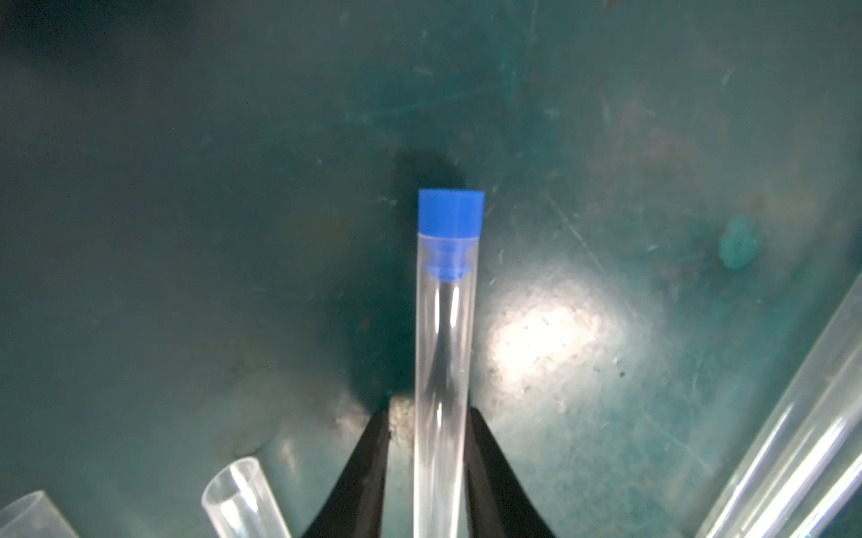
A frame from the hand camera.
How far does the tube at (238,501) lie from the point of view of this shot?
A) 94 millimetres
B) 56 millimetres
A
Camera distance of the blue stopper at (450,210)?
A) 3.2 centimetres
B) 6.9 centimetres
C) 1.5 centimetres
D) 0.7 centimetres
B
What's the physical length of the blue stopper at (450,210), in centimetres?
1.5 centimetres
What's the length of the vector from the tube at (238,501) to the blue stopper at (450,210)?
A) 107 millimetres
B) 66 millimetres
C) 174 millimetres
A
